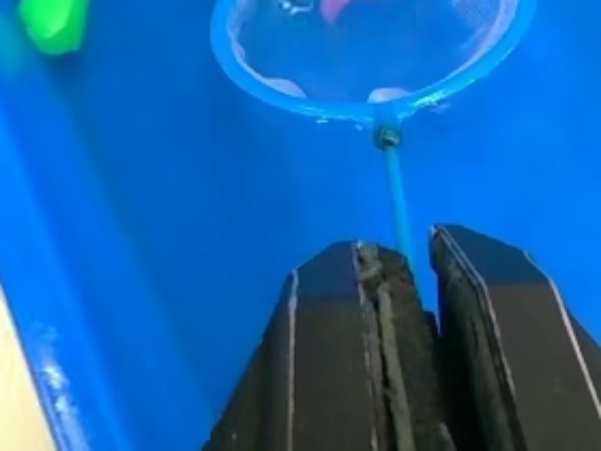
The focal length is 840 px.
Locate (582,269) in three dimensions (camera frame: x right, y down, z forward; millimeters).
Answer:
(58, 9, 171)

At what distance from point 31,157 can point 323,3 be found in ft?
0.257

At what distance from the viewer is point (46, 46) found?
0.214 m

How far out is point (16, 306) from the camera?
5.09 inches

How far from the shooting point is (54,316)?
12.9 centimetres

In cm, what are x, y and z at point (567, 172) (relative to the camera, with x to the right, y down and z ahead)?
(5.8, -1.2, 18.0)

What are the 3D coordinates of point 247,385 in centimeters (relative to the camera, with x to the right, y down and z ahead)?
(-0.4, 1.3, 6.8)

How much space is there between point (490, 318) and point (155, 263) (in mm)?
127

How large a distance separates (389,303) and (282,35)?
0.131 meters

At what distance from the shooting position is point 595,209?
176 mm

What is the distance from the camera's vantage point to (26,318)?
0.128 meters

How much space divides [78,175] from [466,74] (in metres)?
0.087

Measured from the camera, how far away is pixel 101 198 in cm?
19.6

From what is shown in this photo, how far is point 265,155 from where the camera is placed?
18.4 centimetres

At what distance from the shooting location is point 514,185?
6.98 inches

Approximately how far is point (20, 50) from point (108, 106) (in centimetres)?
2.5

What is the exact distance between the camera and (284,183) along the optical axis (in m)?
0.180
